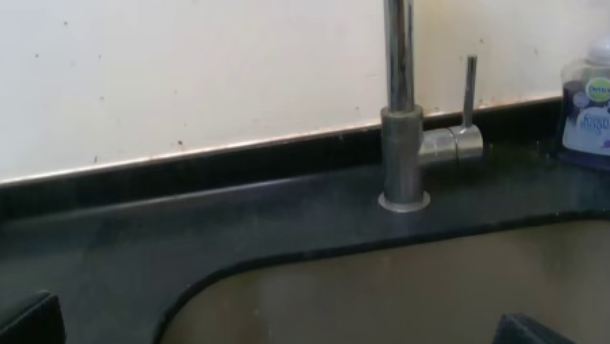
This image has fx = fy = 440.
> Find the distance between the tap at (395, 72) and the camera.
Roughly 38.2 centimeters.
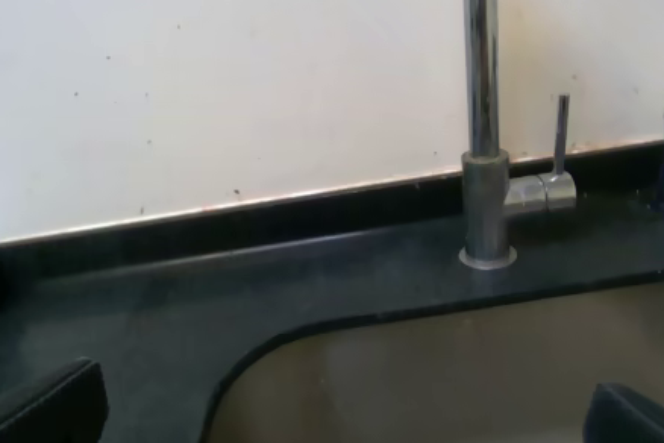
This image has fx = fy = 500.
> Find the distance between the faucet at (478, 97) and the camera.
Roughly 37.8 centimeters.
